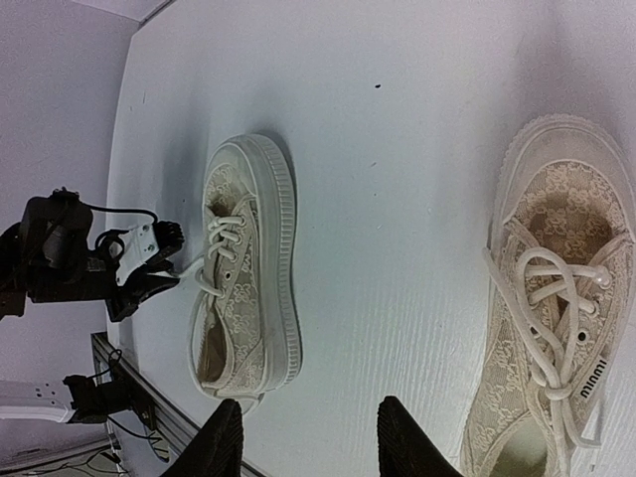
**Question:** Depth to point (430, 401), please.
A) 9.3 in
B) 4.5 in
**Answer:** A

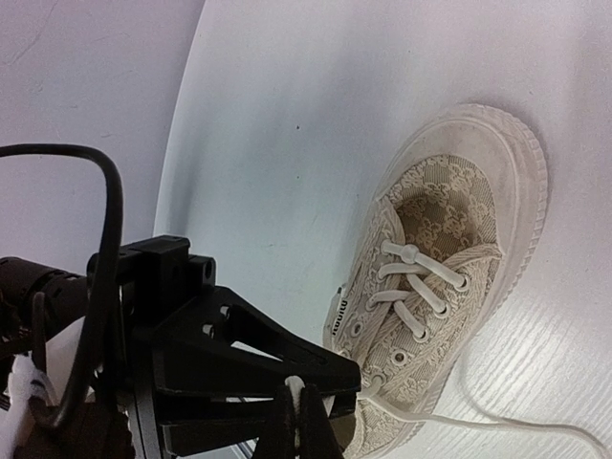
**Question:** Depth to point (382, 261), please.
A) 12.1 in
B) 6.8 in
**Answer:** B

